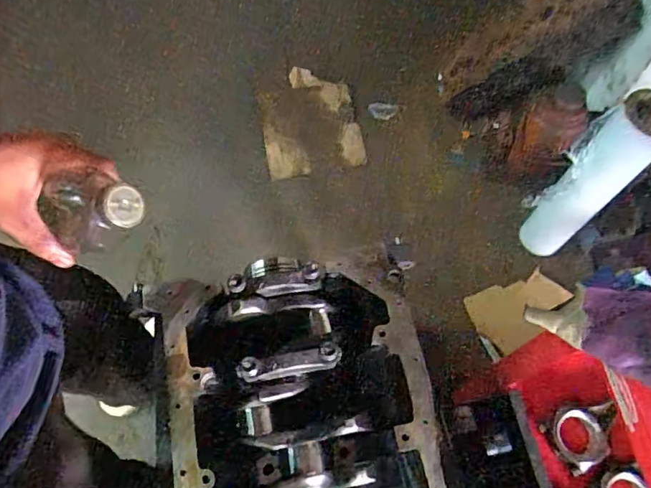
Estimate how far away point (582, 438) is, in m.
0.77
